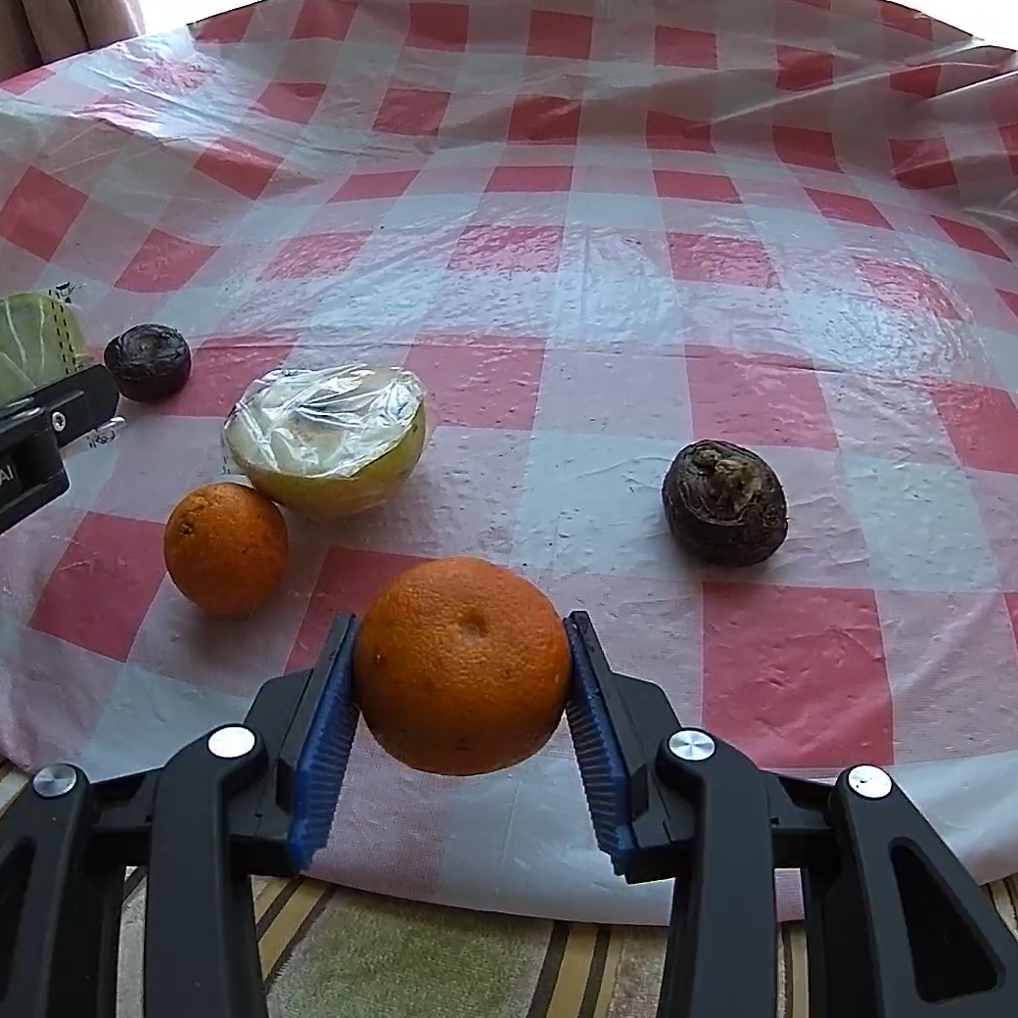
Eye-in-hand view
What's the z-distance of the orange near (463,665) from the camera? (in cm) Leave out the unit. 9.4
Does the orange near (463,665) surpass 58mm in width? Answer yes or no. No
